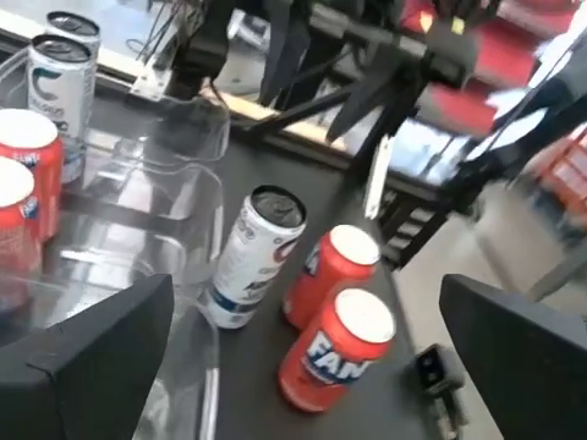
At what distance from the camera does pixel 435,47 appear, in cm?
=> 25.7
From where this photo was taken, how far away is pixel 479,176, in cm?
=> 85.6
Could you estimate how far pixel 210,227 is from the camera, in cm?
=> 37.7
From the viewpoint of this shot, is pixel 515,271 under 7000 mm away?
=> yes
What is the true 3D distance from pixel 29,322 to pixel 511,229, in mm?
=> 3710
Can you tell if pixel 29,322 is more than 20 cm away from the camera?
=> yes
